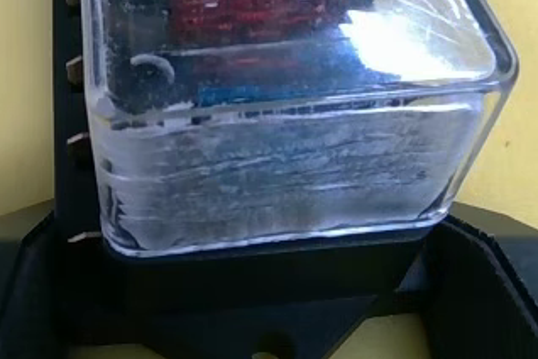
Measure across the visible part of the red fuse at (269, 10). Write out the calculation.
True size ≈ 1.9 cm
Edges: (170, 20), (344, 4)
Apparent size = √((344 − 170)² + (20 − 4)²) = 175 px
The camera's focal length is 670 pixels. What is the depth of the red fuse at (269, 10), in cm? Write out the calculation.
Distance from the camera = focal length × true size / apparent size = 670 × 1.9 / 175 = 7.3 cm
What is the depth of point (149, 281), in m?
0.077
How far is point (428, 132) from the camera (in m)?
0.068
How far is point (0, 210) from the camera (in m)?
0.103
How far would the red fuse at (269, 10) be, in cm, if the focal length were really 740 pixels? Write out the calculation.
Distance from the camera = focal length × true size / apparent size = 740 × 1.9 / 175 = 8.0 cm
